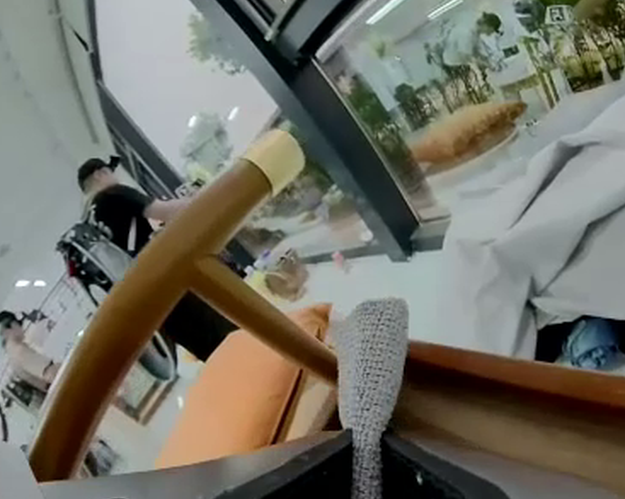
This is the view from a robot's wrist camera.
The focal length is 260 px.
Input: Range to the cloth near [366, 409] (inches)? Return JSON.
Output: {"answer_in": 3.4}
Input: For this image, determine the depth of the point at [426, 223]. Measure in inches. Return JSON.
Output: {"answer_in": 28.5}
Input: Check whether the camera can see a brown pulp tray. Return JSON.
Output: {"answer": false}
